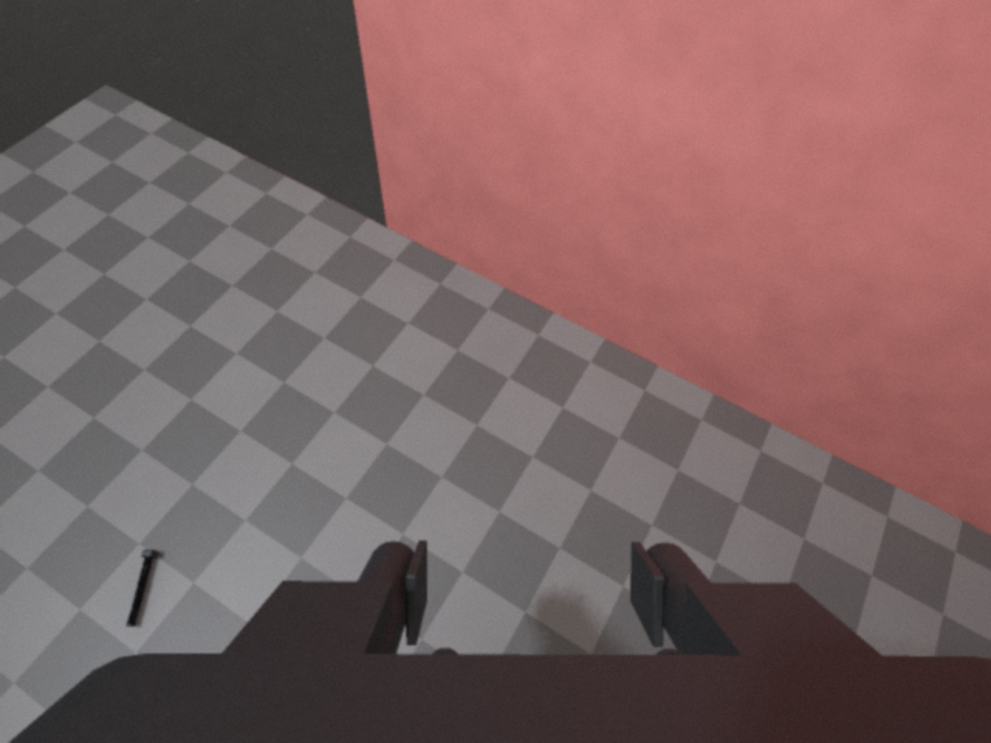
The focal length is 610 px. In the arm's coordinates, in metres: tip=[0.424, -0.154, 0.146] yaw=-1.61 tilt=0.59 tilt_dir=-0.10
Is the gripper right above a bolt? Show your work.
Bolt: pixel (141, 585)
Where the gripper would land: (502, 626)
Gap right in the image ≈ -0.154 m
Gap up in the image ≈ 0.013 m
Image right, in the arm's axes = (cos(yaw), sin(yaw)) = (cos(-1.61), sin(-1.61)) = (-0.039, -0.999)
Image up, in the arm's axes = (-sin(yaw), cos(yaw)) = (0.999, -0.039)
Move = gap right × image right + gap up × image up = -0.154 × (-0.039, -0.999) + 0.013 × (0.999, -0.039) = (0.019, 0.153) m
Goal = tip + move = (0.424, -0.154) + (0.019, 0.153) = (0.443, -0.001) m
Distance to move = √(0.019² + 0.153²) = 0.154 m
Lined up (within 0.02 m)? 0.154 ≥ 0.02, so no
